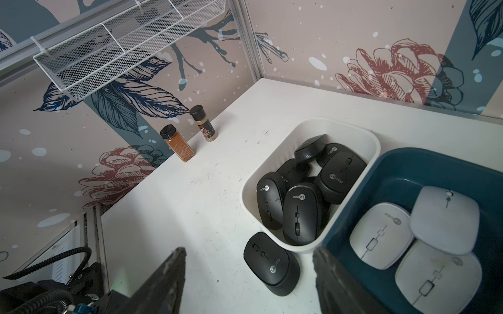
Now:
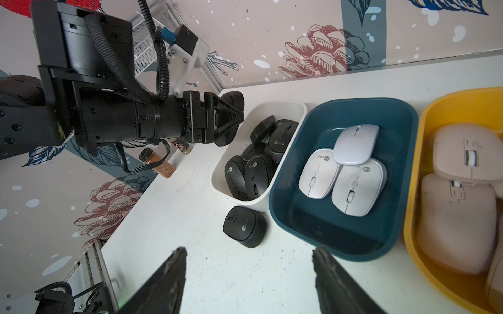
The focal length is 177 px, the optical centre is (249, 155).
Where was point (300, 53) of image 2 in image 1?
[372, 66]
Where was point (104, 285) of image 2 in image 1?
[98, 261]
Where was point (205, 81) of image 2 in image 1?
[245, 63]
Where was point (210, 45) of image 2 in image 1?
[263, 24]
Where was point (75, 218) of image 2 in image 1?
[80, 177]
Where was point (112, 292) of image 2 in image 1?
[106, 273]
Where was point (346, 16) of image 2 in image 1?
[458, 40]
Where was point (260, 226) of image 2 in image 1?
[293, 275]
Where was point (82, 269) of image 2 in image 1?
[78, 231]
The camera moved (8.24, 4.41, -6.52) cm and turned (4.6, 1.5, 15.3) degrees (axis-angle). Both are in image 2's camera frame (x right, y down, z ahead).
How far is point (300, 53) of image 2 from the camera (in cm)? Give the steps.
Match in image 1: (372, 66)
Lens distortion: small, but non-square pixels can throw off triangulation
Estimated depth ≈ 54.0 cm
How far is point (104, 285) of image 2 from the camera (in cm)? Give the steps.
Match in image 1: (98, 261)
Lens distortion: small, but non-square pixels can throw off triangulation
Estimated depth ≈ 44.4 cm
